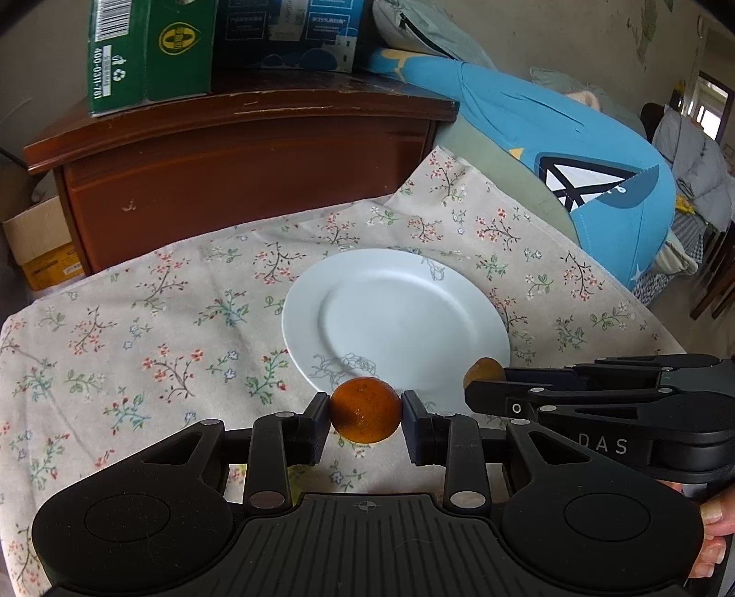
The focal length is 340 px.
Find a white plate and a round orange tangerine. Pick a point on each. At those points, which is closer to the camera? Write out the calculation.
White plate: pixel (395, 312), depth: about 32.2 cm
Round orange tangerine: pixel (365, 404), depth: about 13.7 cm
Comparison: 13.7 < 32.2
Closer: round orange tangerine
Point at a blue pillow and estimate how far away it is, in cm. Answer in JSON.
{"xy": [574, 152], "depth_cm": 27.9}
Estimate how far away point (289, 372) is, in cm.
26.3
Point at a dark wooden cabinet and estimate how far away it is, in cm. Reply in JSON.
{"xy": [248, 152], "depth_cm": 30.6}
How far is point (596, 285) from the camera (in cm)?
30.3
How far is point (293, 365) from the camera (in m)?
0.267
